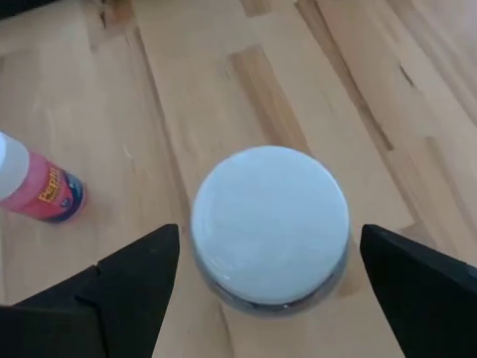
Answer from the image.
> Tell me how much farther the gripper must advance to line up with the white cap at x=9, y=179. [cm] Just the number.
6.6
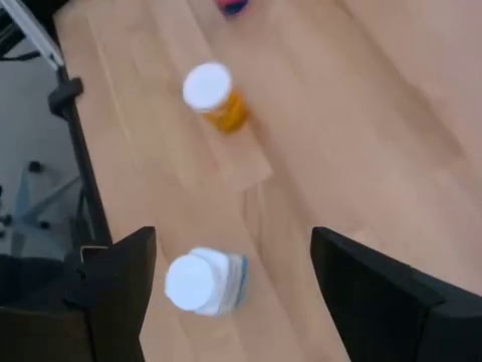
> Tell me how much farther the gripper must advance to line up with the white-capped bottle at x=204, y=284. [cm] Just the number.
9.4
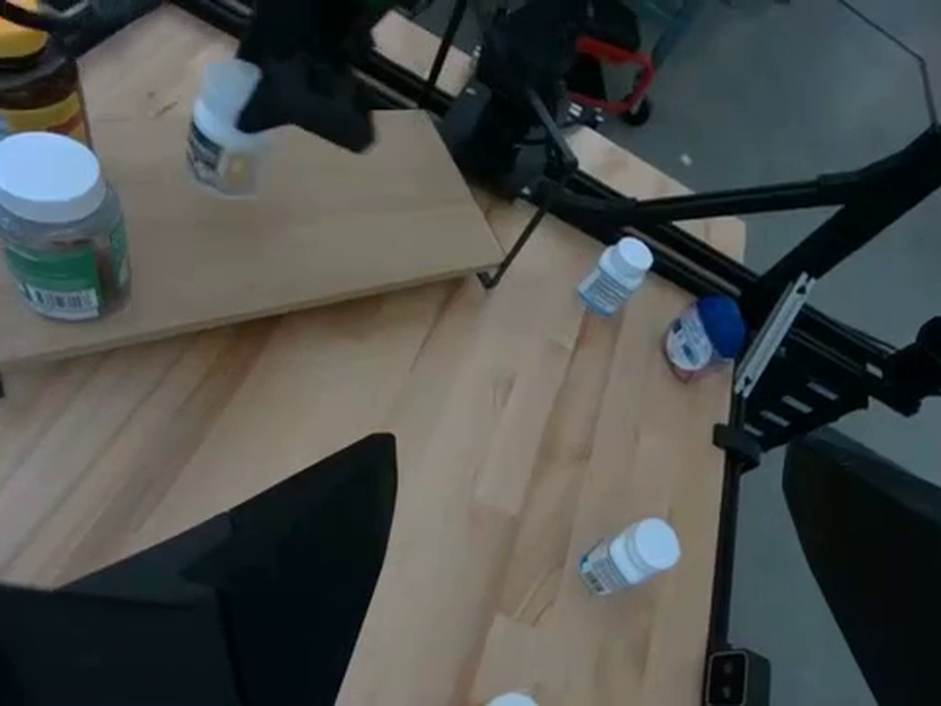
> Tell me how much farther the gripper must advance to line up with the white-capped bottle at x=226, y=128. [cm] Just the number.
34.6
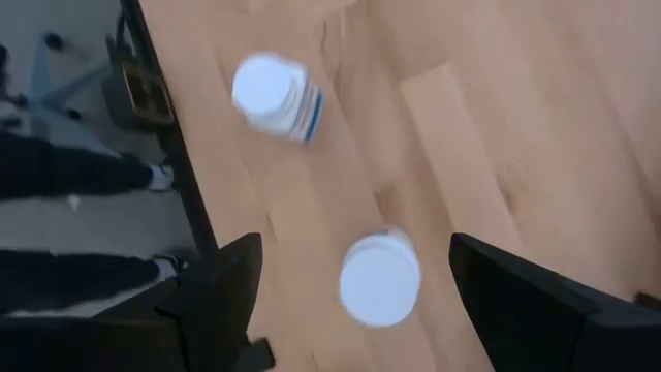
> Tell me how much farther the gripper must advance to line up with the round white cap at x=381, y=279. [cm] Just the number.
5.7
